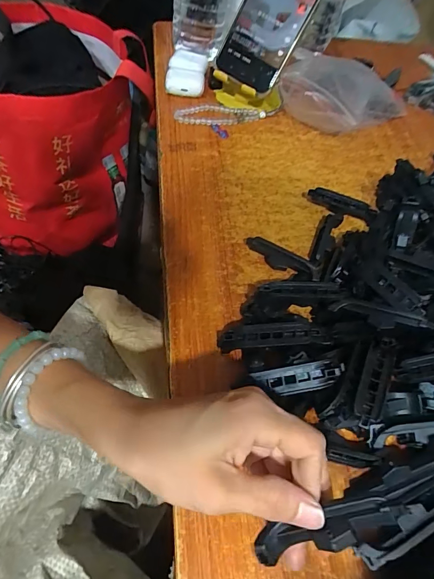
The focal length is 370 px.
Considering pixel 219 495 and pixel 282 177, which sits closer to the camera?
pixel 219 495

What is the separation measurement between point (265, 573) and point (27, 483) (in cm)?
21.0

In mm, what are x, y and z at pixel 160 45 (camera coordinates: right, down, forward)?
(-85, -366, 554)

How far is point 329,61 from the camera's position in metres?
0.47

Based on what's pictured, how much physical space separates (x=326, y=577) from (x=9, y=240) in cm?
67.8

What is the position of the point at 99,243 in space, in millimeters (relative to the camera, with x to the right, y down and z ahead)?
(-220, -86, 694)

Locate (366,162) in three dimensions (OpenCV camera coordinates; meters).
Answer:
(0.187, -0.160, 0.464)

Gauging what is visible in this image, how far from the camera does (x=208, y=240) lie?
0.36 m

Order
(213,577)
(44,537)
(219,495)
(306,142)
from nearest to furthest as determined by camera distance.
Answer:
(219,495), (213,577), (44,537), (306,142)

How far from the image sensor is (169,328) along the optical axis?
299mm

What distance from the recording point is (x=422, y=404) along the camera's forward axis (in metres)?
0.26

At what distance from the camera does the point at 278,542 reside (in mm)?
189

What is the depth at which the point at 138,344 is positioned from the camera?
35.9 cm

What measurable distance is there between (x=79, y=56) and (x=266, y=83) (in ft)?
1.06

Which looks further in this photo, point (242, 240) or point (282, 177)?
point (282, 177)

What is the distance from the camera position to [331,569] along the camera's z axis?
22.5 cm

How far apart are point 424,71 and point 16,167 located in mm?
632

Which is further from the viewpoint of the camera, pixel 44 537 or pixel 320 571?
pixel 44 537

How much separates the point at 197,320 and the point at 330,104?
32.2 cm

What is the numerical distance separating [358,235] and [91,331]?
0.938ft

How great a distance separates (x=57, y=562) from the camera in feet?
1.09

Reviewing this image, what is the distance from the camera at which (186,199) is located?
15.12 inches

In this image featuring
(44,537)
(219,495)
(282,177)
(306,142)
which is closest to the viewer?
(219,495)
